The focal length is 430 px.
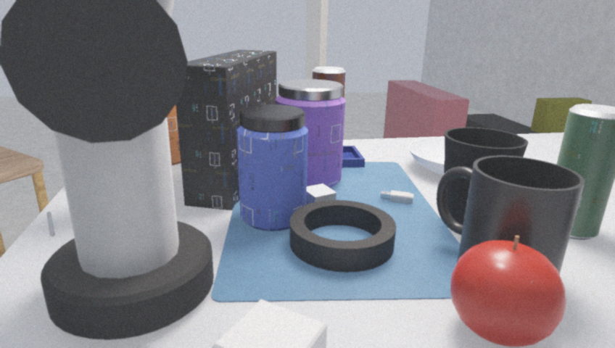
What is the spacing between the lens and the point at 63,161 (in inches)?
11.04

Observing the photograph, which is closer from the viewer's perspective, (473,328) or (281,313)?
(281,313)

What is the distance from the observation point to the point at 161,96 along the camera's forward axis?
25.8 centimetres

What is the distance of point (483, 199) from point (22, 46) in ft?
1.070

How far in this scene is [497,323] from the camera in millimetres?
274

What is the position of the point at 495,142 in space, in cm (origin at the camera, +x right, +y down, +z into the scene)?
(21.0, -3.5, 47.6)

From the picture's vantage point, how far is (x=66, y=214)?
18.68 inches

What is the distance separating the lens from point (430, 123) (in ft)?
6.734

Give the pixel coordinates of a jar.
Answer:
(272, 164)

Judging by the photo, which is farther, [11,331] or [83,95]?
[11,331]

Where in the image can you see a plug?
[397,196]

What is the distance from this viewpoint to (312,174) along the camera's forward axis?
1.755ft

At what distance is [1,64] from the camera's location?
0.222 meters

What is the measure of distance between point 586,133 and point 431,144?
284 millimetres

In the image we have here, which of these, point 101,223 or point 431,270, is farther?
point 431,270

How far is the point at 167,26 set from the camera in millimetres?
247

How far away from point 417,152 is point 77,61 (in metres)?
0.519

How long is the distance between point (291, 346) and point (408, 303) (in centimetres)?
14.3

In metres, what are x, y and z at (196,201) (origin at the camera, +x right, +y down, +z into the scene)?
(-0.130, 0.033, 0.498)

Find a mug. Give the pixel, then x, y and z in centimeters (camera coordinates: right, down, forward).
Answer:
(516, 204), at (15.8, 2.3, 32.3)
